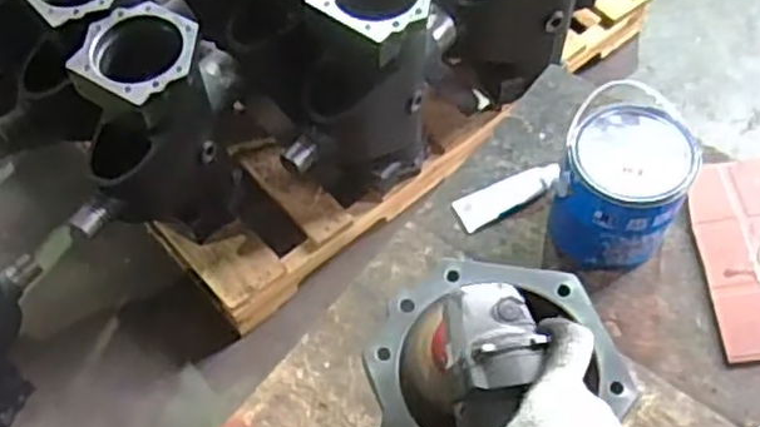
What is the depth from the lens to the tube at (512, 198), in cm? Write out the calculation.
Opposite edges: (458, 220), (561, 169)
Physical size parallel to the image plane ~ 16.1 cm
Apparent size = sqrt((561 - 458)**2 + (220 - 169)**2) = 115 px
Focal length ~ 800 px
Depth = focal length * physical size / apparent size = 800 * 16.1 / 115 = 112.0 cm
